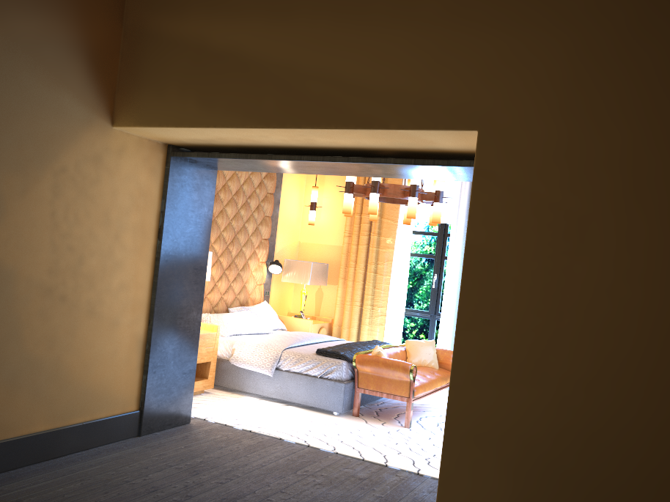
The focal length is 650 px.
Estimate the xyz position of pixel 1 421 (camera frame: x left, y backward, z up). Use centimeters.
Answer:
(197, -382, -101)

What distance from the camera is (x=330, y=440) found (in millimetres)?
5274

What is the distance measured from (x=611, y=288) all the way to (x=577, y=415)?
0.61 meters

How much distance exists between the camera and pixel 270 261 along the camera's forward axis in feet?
27.9

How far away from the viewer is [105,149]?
4.36 meters

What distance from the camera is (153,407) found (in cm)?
494

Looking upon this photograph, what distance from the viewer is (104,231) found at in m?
4.41

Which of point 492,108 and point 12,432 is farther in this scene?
point 12,432

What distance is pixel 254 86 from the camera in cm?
391

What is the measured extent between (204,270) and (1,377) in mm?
1888

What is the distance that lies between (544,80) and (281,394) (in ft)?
13.8

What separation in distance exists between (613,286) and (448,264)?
5179mm

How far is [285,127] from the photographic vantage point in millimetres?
3799

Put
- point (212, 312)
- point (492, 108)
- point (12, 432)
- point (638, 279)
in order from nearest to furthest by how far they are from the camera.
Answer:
point (638, 279), point (492, 108), point (12, 432), point (212, 312)

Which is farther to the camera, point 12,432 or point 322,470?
point 322,470

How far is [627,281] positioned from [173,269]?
3.30 meters

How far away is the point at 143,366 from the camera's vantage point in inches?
191

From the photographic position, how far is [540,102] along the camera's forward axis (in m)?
3.17

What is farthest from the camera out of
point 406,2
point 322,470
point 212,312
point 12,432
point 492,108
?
point 212,312

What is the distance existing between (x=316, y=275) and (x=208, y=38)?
4692mm

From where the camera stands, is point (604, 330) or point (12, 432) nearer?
point (604, 330)

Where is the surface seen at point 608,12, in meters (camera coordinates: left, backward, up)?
(-1.27, -3.06, 1.11)

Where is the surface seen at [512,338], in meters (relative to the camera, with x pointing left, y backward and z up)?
(-0.87, -3.15, -0.43)
